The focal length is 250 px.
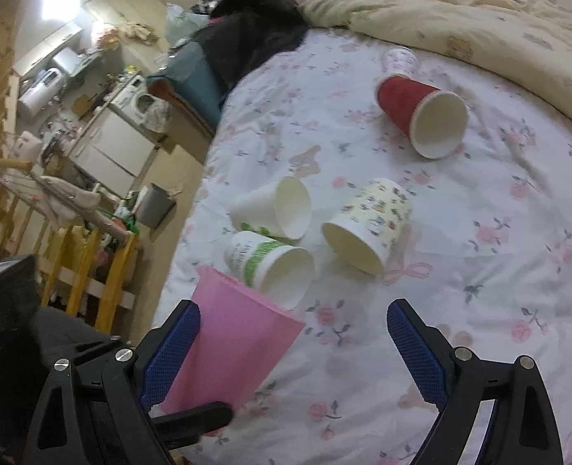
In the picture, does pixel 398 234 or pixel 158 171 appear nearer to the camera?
pixel 398 234

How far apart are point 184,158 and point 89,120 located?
55.69 inches

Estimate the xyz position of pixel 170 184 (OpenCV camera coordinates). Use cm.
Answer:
(-87.7, -36.0, 176.4)

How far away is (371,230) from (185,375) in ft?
0.549

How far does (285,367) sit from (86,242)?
2.065 meters

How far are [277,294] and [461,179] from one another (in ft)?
0.781

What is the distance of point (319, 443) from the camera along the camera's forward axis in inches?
6.51

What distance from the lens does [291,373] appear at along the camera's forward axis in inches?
8.76

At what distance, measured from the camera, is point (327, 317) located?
0.781 ft

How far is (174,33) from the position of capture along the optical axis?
0.813 meters

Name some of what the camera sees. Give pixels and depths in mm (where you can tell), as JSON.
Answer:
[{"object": "floral bedsheet", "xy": [509, 289]}, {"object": "yellow duvet", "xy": [509, 21]}, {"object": "small cup", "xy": [400, 58], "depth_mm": 296}]

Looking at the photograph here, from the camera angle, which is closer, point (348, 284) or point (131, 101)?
point (348, 284)

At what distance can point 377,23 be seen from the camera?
399 mm

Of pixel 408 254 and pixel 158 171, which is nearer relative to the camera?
pixel 408 254

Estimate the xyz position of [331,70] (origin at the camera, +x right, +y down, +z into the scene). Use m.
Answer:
(0.093, -0.341, 0.448)

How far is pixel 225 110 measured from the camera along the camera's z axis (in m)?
0.554

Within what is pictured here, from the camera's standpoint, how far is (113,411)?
1.70 inches

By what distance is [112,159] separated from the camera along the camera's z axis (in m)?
2.025
